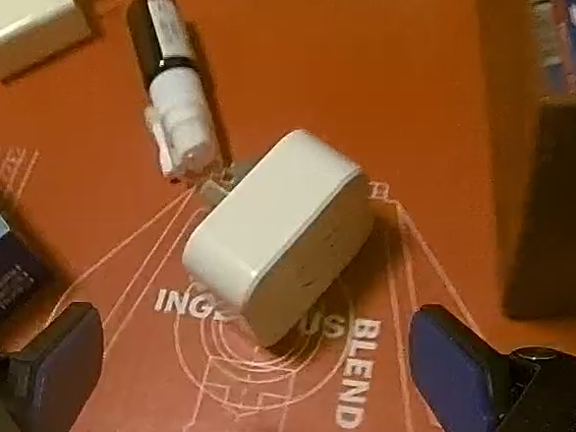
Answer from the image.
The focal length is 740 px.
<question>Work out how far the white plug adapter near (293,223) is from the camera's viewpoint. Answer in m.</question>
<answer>0.208m</answer>
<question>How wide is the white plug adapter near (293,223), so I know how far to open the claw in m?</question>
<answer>0.055m</answer>
